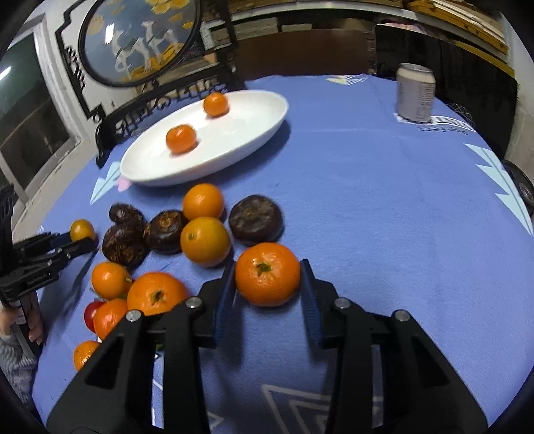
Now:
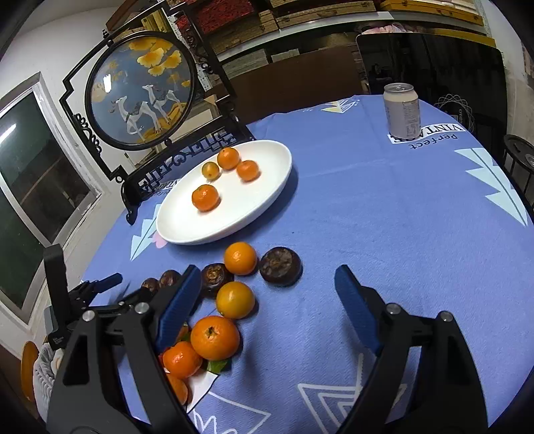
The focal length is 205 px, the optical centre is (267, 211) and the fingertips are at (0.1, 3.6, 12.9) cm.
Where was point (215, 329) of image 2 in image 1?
[164, 295]
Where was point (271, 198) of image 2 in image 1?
[253, 143]
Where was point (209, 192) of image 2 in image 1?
[185, 132]
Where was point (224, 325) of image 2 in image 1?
[173, 290]
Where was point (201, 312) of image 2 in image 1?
[145, 267]
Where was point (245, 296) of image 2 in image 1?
[199, 249]
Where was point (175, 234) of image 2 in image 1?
[138, 172]
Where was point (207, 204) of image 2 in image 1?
[181, 146]
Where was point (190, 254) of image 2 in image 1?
[150, 200]
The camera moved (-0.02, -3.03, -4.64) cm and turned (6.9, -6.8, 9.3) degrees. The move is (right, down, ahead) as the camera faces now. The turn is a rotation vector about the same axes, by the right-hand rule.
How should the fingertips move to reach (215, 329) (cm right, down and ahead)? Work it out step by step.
Match in image 1: (164, 295)
Lens distortion: too large to triangulate
Depth ≈ 14.9 cm
Right of the camera ≈ -4.4 cm
Down from the camera ≈ 10.0 cm
Offset = (right, down, depth) - fingertips = (-4.4, 10.0, 14.9) - (0.1, 3.6, 12.9) = (-4.5, 6.4, 2.0) cm
Between the fingers? no
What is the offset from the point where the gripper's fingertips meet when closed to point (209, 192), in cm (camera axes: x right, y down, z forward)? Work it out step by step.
Match in image 1: (185, 132)
Lens distortion: too large to triangulate
Depth ≈ 31.5 cm
Right of the camera ≈ -9.2 cm
Down from the camera ≈ -3.1 cm
Offset = (right, down, depth) - fingertips = (-9.2, -3.1, 31.5) - (0.1, 3.6, 12.9) = (-9.3, -6.7, 18.6) cm
Between the fingers? no
